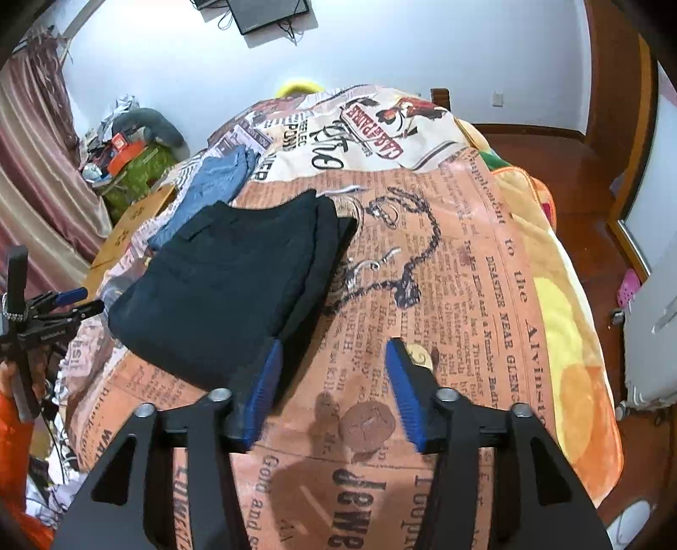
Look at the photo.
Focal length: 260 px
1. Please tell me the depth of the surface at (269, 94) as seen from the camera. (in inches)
50.4 inches
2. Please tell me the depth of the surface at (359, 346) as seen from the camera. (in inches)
7.4 inches
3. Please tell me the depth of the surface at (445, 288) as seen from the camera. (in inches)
9.3 inches
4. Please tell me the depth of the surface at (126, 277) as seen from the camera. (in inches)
16.8 inches
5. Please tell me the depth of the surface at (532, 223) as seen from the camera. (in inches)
10.4 inches
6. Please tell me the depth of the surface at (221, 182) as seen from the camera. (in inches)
21.7 inches
